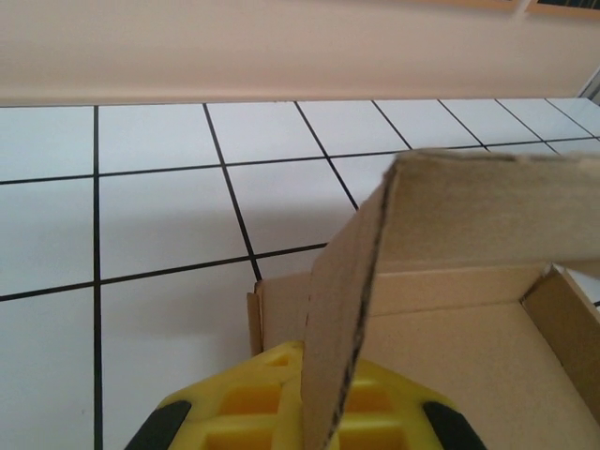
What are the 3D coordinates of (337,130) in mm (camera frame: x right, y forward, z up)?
(42, 389, 101)

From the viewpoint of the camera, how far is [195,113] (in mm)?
363

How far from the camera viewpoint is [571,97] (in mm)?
608

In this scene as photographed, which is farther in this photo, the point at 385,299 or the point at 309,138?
the point at 309,138

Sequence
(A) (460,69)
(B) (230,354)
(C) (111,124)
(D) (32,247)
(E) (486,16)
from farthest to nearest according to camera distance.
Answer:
1. (A) (460,69)
2. (E) (486,16)
3. (C) (111,124)
4. (D) (32,247)
5. (B) (230,354)

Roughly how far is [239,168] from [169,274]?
0.394 ft

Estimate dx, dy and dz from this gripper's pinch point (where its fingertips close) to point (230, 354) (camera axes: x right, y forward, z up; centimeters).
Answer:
(-4.1, 12.1, -4.0)

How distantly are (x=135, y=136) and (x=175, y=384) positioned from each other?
22.2cm

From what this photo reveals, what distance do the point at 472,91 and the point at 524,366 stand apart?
1.360 ft

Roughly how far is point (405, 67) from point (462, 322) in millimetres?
340

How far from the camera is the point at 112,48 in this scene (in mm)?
344

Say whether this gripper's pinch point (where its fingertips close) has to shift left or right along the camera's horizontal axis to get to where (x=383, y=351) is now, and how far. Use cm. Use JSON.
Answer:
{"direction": "right", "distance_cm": 5.2}

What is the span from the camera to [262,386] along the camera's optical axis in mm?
71

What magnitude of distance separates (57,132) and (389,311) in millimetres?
305

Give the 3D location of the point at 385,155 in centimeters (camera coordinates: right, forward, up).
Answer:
(8.9, 37.7, 7.3)

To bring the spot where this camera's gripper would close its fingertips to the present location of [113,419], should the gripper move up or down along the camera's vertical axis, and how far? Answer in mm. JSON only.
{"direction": "down", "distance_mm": 62}

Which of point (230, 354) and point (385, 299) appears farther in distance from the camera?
point (385, 299)

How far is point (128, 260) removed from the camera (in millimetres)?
244

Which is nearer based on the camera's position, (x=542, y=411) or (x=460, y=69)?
(x=542, y=411)

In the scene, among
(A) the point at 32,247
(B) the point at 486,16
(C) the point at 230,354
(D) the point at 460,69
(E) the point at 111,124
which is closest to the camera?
(C) the point at 230,354

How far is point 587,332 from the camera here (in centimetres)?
21.8

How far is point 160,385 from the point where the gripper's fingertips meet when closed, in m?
0.138

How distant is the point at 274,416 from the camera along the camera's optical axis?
0.060 meters

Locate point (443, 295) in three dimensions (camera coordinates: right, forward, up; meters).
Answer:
(0.098, 0.249, -0.046)

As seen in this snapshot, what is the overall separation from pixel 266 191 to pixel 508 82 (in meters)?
0.442

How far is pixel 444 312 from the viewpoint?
25.5 cm

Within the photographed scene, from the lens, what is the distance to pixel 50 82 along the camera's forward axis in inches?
13.59
